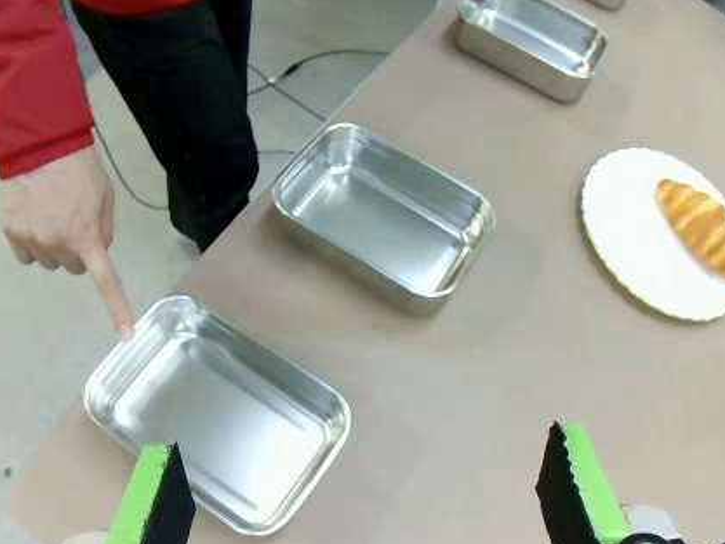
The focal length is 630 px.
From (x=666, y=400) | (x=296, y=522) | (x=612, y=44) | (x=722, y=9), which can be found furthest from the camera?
(x=722, y=9)

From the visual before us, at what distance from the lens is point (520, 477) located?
509 millimetres

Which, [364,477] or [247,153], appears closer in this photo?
[364,477]

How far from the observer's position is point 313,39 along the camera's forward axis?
2011mm

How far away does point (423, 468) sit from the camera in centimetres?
50.2

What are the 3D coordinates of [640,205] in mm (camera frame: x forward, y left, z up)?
(666, -315, 75)

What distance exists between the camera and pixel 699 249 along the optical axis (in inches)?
24.68

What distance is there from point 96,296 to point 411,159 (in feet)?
3.792

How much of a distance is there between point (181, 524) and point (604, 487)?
3.46 inches

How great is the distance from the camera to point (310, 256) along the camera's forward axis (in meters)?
0.585

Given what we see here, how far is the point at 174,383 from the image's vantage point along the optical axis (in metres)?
0.506

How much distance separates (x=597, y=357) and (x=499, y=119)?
0.298m

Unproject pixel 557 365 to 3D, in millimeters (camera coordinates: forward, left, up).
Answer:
(564, -181, -86)

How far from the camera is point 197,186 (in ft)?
3.806

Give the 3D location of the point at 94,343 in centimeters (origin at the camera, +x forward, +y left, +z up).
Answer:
(142.7, 64.6, -17.2)

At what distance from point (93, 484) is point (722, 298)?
0.643 meters

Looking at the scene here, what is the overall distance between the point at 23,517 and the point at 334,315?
321mm

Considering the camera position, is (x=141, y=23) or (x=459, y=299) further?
(x=141, y=23)

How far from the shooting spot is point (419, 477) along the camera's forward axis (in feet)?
1.637

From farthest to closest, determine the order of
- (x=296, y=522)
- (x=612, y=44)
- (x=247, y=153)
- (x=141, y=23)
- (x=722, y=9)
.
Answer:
(x=722, y=9), (x=247, y=153), (x=612, y=44), (x=141, y=23), (x=296, y=522)

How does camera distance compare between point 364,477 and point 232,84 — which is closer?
point 364,477

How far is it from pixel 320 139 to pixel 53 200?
25.6cm

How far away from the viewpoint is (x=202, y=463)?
476 millimetres
